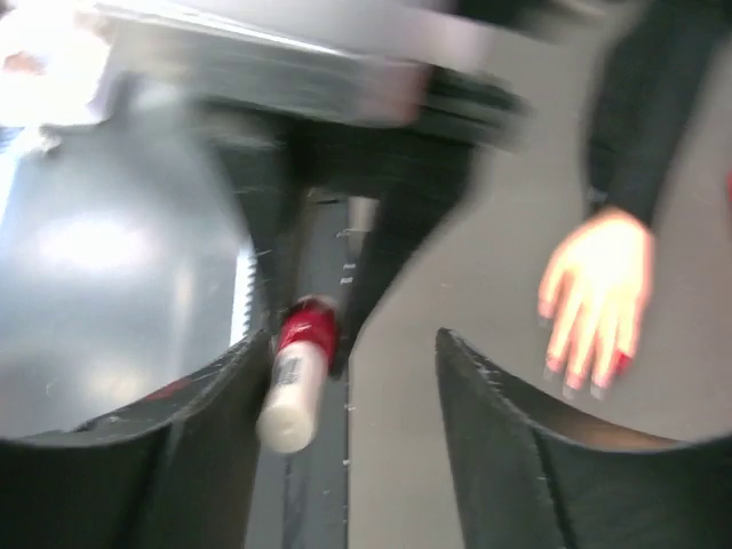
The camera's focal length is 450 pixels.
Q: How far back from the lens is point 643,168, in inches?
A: approximately 17.2 in
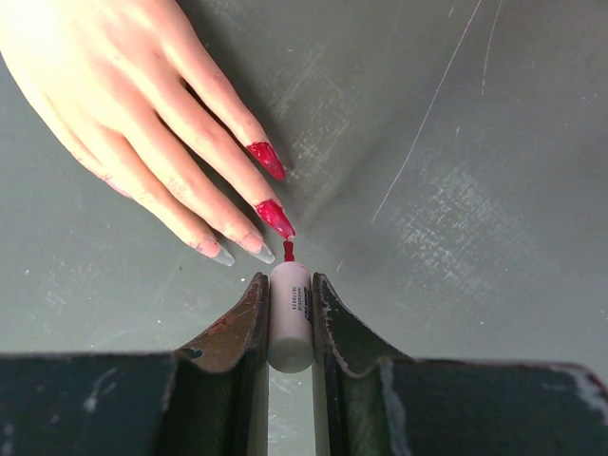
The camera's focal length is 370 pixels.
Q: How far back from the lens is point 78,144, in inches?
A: approximately 6.9 in
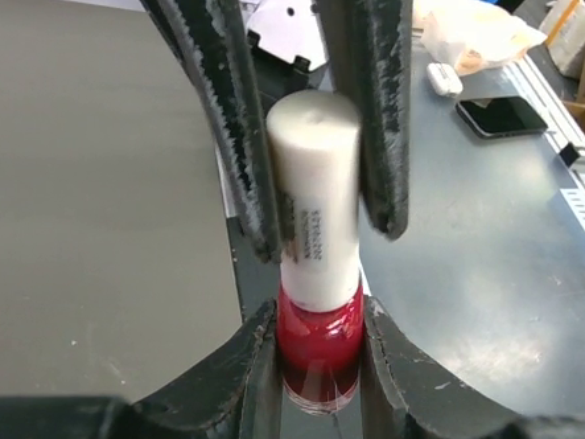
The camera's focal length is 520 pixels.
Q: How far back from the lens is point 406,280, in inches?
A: approximately 20.4 in
